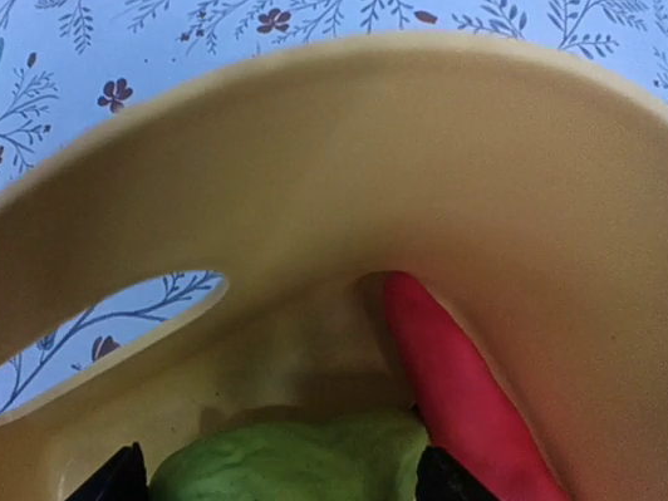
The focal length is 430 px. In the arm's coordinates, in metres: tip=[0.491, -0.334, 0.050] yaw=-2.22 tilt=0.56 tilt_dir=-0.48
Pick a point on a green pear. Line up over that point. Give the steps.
Green pear: pixel (264, 491)
Spot straight below the gripper: (282, 471)
Error right in the picture ≈ -0.001 m
Error up in the picture ≈ 0.002 m
Picture right, in the arm's axes = (cos(yaw), sin(yaw)) = (cos(-2.22), sin(-2.22)) = (-0.605, -0.797)
Picture up, in the arm's axes = (-sin(yaw), cos(yaw)) = (0.797, -0.605)
Move = error right · picture right + error up · picture up = -0.001 · (-0.605, -0.797) + 0.002 · (0.797, -0.605) = (0.002, 0.000) m
Goal = tip + move = (0.491, -0.334) + (0.002, 0.000) = (0.493, -0.334) m
Distance to move = √(0.002² + 0.000²) = 0.002 m
Lined up before the move (within 0.02 m)? 0.002 < 0.02, so yes
